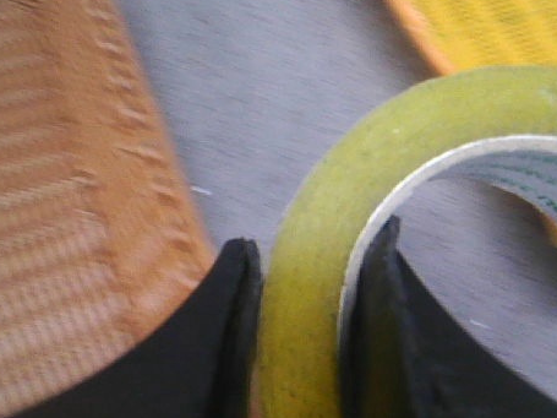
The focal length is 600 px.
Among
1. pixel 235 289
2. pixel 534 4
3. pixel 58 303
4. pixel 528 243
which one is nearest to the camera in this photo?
pixel 235 289

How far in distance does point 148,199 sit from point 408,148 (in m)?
0.174

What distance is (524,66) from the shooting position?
4.45 inches

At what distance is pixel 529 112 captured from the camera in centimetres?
11.1

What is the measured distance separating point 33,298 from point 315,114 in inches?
7.33

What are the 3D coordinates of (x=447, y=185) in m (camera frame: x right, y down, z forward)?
(0.101, -0.014, 0.355)

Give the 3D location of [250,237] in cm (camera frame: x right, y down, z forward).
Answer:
(-1.5, 1.5, 33.1)

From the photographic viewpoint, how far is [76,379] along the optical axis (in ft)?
0.920

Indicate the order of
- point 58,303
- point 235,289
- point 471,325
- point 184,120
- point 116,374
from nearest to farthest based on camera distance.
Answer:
point 116,374 < point 235,289 < point 58,303 < point 471,325 < point 184,120

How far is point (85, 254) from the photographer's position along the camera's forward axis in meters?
0.305

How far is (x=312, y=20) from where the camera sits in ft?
1.349

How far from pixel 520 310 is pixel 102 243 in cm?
22.1

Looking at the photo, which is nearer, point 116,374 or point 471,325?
point 116,374

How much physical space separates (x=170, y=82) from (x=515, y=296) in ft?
0.785

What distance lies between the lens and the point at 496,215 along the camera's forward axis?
349 millimetres

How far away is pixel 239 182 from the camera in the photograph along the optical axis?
13.66 inches

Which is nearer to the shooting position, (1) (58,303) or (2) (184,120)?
(1) (58,303)

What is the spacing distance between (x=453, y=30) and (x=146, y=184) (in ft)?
0.838

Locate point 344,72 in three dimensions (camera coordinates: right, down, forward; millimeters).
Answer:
(44, -90, 390)

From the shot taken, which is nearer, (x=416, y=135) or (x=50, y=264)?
(x=416, y=135)

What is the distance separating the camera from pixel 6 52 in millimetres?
359

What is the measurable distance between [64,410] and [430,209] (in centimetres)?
30.3

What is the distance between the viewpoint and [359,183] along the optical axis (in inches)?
4.34
